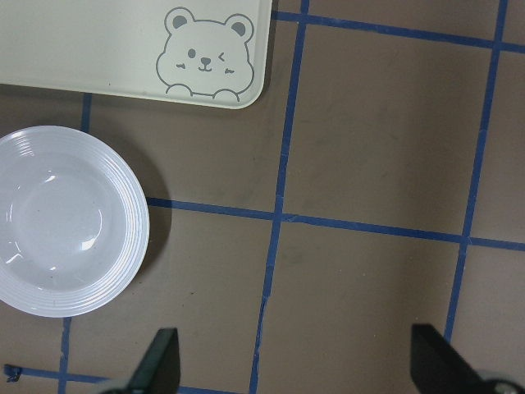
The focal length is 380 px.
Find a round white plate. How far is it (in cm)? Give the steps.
Pixel: (75, 219)
Endpoints: (74, 130), (74, 314)
Apparent span = 314 - 130 = 184 px
Actual span ~ 21.6 cm
Distance from the camera = focal length * actual span / apparent span = 380 * 21.6 / 184 = 44.6 cm
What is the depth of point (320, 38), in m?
0.453
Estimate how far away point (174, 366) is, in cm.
13.9
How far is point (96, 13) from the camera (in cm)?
44.6
